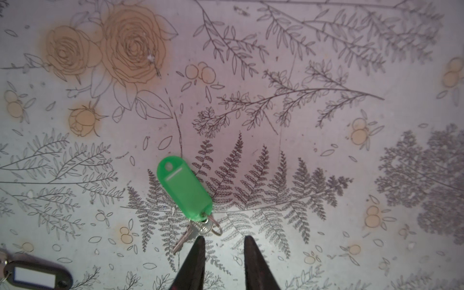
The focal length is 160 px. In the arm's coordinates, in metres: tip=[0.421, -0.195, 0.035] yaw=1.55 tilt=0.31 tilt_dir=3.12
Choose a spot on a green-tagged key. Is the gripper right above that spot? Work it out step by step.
Green-tagged key: at (184, 186)
Spot straight below the gripper: (223, 220)
Offset right in the image: about -0.027 m
Offset up in the image: about 0.026 m
Image right, in the arm's axes = (cos(yaw), sin(yaw)) = (cos(1.55), sin(1.55)) = (0.021, 1.000)
Image up, in the arm's axes = (-sin(yaw), cos(yaw)) = (-1.000, 0.021)
Move = offset right * image right + offset up * image up = -0.027 * (0.021, 1.000) + 0.026 * (-1.000, 0.021) = (-0.027, -0.026) m
Goal = tip + move = (0.421, -0.195) + (-0.027, -0.026) = (0.394, -0.221) m
Distance to move = sqrt((-0.027)^2 + (-0.026)^2) = 0.037 m
Lined up (within 0.02 m)? 0.037 >= 0.02, so no
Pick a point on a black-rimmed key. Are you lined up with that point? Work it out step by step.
Black-rimmed key: at (37, 275)
Spot straight below the gripper: (223, 220)
Offset right in the image: about -0.147 m
Offset up in the image: about -0.045 m
Image right, in the arm's axes = (cos(yaw), sin(yaw)) = (cos(1.55), sin(1.55)) = (0.021, 1.000)
Image up, in the arm's axes = (-sin(yaw), cos(yaw)) = (-1.000, 0.021)
Move = offset right * image right + offset up * image up = -0.147 * (0.021, 1.000) + (-0.045) * (-1.000, 0.021) = (0.042, -0.148) m
Goal = tip + move = (0.421, -0.195) + (0.042, -0.148) = (0.463, -0.343) m
Distance to move = sqrt(0.042^2 + (-0.148)^2) = 0.154 m
Lined up (within 0.02 m)? 0.154 >= 0.02, so no
